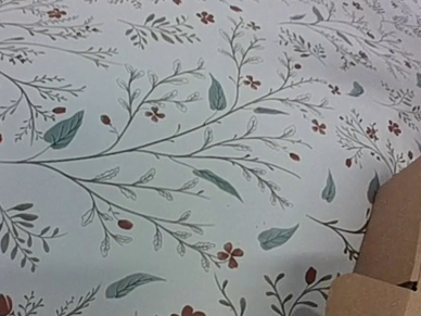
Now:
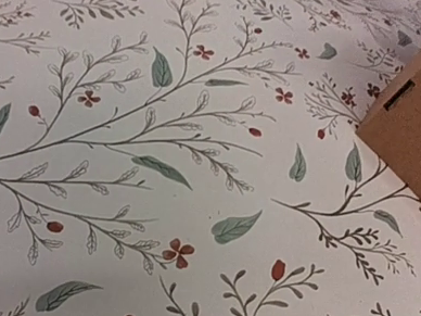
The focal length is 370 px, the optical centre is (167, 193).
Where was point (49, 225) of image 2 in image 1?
[120, 222]
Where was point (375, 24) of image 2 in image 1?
[397, 66]
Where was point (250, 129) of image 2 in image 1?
[290, 154]
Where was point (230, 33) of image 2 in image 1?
[274, 66]
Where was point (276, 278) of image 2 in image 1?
[308, 282]
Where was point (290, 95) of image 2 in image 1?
[323, 126]
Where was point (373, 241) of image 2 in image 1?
hidden
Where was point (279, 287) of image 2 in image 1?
[311, 290]
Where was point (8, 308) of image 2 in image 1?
[79, 294]
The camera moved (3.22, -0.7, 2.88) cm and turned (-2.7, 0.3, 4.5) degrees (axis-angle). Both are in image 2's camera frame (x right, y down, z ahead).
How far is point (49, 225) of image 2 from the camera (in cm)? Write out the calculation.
Match in image 1: (120, 222)
Lens distortion: too large to triangulate
Estimated depth ≈ 17.6 cm
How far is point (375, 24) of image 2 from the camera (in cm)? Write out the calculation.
Match in image 1: (397, 66)
Lens distortion: too large to triangulate
Estimated depth ≈ 30.7 cm
